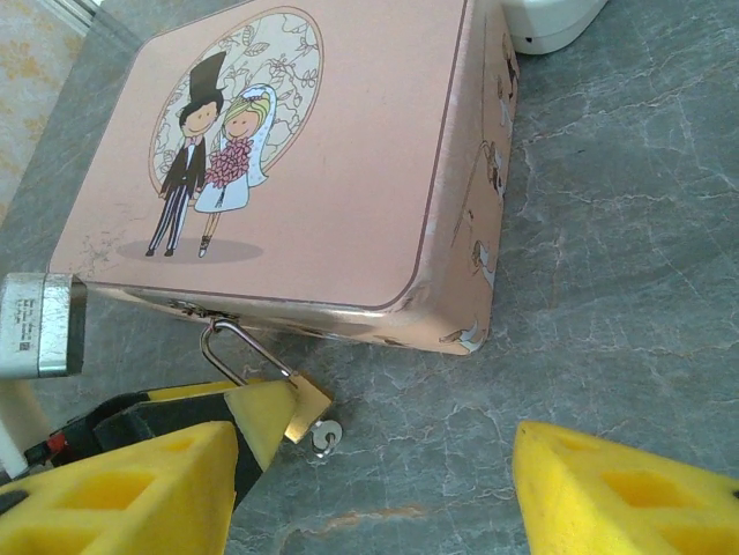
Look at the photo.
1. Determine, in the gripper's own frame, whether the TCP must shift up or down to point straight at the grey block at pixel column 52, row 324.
Down
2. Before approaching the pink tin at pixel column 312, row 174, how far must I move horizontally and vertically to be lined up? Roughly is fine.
Left: 3cm and up: 3cm
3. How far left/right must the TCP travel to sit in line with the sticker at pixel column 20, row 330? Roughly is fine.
Left: 13cm
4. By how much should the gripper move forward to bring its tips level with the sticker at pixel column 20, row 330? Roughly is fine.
7cm
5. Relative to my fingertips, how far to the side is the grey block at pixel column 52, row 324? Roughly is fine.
Left: 12cm
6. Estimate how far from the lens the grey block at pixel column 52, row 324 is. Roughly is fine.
17cm
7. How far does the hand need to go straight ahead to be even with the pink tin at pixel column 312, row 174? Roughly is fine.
12cm
